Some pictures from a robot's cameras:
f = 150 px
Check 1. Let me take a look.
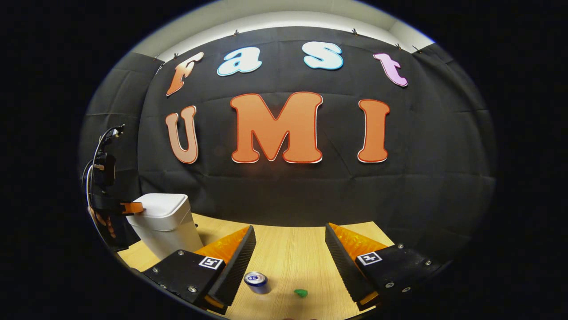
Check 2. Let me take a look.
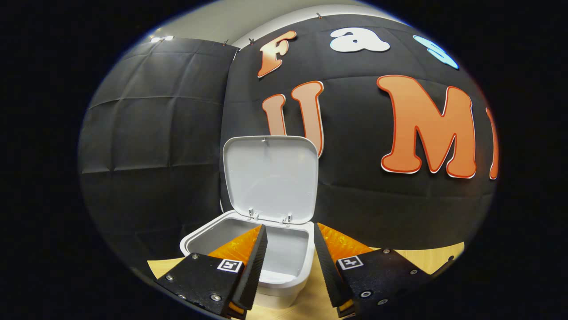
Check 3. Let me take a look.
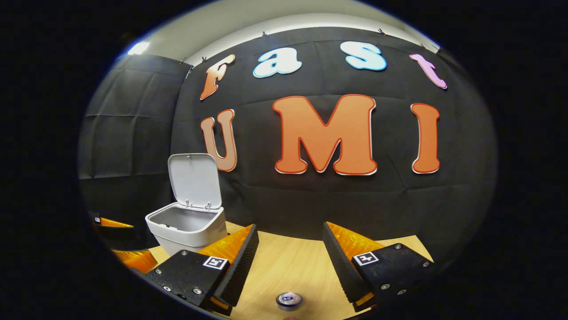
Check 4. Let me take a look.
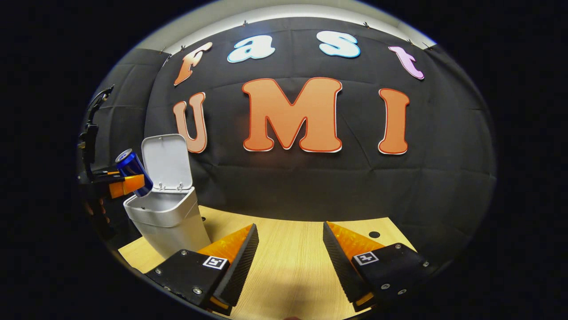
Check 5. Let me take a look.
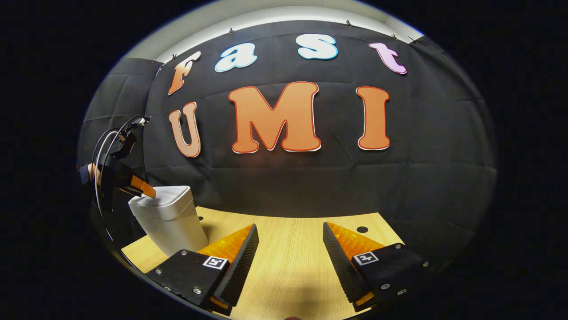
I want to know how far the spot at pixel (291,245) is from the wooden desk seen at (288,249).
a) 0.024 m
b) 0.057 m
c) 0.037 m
a) 0.024 m
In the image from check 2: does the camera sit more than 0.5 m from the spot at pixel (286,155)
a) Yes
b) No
b) No
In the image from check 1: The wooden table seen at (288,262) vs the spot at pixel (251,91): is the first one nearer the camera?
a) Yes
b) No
a) Yes
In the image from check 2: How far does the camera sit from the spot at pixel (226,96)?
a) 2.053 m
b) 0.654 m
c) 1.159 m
b) 0.654 m
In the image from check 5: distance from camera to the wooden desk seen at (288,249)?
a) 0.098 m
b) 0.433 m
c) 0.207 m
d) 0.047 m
b) 0.433 m
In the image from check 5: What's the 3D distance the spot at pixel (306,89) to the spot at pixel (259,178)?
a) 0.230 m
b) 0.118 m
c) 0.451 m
c) 0.451 m
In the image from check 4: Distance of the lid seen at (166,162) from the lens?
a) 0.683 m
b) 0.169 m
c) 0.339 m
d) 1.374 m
c) 0.339 m
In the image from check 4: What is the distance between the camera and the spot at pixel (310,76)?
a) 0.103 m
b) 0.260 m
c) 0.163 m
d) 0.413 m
d) 0.413 m
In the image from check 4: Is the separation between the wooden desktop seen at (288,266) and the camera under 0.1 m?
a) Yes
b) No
b) No
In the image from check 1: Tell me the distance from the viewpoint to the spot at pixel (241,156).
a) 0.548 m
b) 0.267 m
a) 0.548 m
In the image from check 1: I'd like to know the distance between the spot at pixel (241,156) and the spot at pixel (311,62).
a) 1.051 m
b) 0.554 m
b) 0.554 m
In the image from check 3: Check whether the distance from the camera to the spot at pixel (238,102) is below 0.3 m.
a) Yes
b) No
b) No
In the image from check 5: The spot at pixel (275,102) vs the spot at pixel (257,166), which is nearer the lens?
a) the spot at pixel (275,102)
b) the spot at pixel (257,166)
a) the spot at pixel (275,102)
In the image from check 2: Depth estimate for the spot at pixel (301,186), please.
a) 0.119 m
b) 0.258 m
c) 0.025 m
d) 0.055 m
b) 0.258 m
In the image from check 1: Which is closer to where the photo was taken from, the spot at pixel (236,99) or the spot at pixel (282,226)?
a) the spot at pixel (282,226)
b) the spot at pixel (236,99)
b) the spot at pixel (236,99)
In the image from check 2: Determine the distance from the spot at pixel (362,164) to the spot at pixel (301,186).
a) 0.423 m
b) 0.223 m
b) 0.223 m
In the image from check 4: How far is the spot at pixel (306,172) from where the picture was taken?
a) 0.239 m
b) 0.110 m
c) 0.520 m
c) 0.520 m
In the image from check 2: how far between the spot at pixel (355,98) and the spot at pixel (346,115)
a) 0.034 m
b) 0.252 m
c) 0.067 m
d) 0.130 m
c) 0.067 m
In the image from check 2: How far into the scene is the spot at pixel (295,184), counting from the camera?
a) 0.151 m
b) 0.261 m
b) 0.261 m
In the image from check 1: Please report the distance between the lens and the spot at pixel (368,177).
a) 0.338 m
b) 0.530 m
b) 0.530 m
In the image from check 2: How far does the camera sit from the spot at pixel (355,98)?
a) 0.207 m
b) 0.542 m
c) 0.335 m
c) 0.335 m
